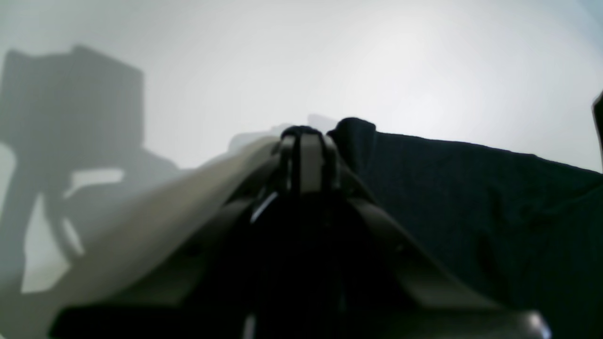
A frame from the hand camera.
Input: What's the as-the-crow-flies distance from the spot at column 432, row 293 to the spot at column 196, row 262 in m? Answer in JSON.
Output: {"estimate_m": 0.052}
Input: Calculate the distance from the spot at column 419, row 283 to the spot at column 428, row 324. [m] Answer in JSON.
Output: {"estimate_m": 0.018}
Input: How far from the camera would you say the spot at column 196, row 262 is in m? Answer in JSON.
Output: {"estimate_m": 0.059}
